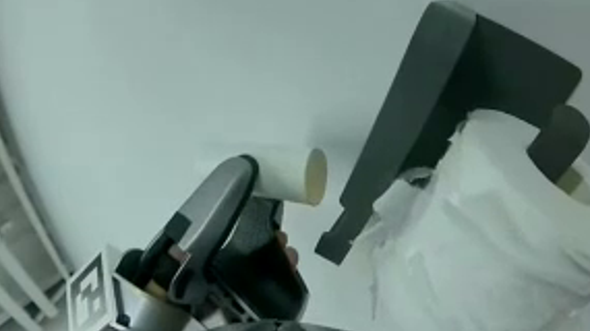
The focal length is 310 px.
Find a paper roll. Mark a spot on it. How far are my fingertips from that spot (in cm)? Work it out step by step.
Where the fingertips would meet: pixel (268, 310), depth ≈ 10.7 cm
Paper roll: pixel (292, 174), depth ≈ 20.9 cm
Ahead = object depth - fingertip depth = 20.9 - 10.7 = 10.2 cm
Right of the fingertips ≈ 1.0 cm
Down from the fingertips ≈ -4.6 cm
Distance = sqrt(ahead^2 + right^2 + down^2) = sqrt(10.2^2 + 1.0^2 + (-4.6)^2) = 11.2 cm
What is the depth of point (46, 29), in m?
0.49
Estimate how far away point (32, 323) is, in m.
1.59
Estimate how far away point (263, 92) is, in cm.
28.2
